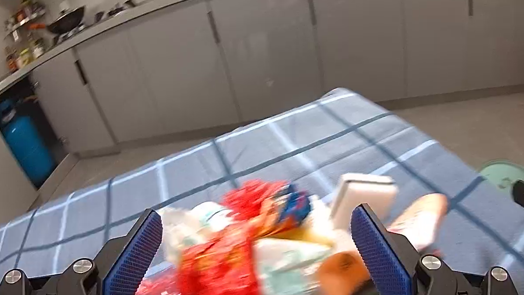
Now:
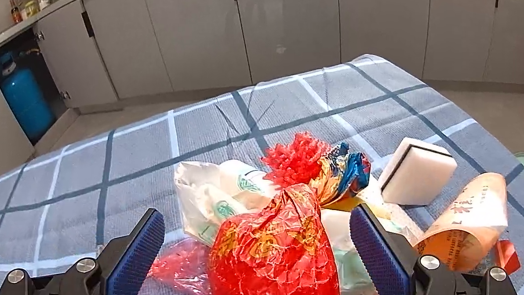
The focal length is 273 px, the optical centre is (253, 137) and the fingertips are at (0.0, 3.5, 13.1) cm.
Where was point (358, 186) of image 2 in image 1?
[295, 219]
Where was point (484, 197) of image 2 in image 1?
[416, 219]
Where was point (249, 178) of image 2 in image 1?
[211, 218]
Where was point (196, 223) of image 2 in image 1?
[173, 251]
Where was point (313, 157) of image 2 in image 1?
[259, 199]
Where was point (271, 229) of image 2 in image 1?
[210, 253]
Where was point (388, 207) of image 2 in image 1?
[337, 233]
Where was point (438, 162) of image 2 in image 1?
[376, 191]
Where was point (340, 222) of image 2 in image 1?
[273, 248]
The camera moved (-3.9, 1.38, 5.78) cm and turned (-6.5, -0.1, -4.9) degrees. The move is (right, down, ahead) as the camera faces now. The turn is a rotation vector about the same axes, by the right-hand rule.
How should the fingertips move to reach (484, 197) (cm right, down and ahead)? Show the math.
In image 1: (416, 219)
Lens distortion: too large to triangulate
Depth by eye ~ 14.9 cm
Right of the camera ~ 17.7 cm
Down from the camera ~ 4.6 cm
Offset = (right, down, depth) - fingertips = (17.7, 4.6, 14.9) - (0.0, 3.5, 13.1) = (17.7, 1.1, 1.8) cm
Between the fingers? no
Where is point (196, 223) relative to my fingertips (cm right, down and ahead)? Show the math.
In image 1: (173, 251)
Lens distortion: too large to triangulate
Depth by eye ~ 14.6 cm
Right of the camera ~ -3.2 cm
Down from the camera ~ 4.8 cm
Offset = (right, down, depth) - fingertips = (-3.2, 4.8, 14.6) - (0.0, 3.5, 13.1) = (-3.2, 1.3, 1.5) cm
Between the fingers? maybe
